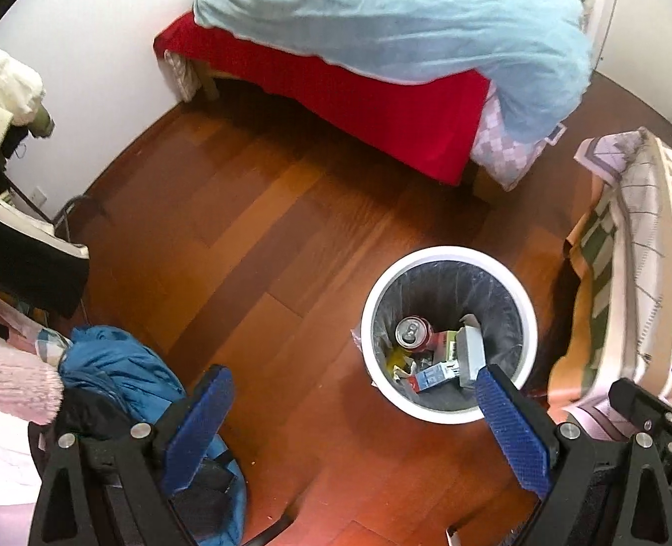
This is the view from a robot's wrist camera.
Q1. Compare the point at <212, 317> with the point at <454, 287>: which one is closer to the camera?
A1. The point at <454, 287>.

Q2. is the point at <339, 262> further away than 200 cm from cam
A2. No.

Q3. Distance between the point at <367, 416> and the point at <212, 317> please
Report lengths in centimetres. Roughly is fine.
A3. 45 cm.

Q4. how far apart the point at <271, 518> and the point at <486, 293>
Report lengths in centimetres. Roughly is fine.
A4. 63 cm.

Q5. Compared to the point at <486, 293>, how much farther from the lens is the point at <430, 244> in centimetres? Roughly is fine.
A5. 31 cm.

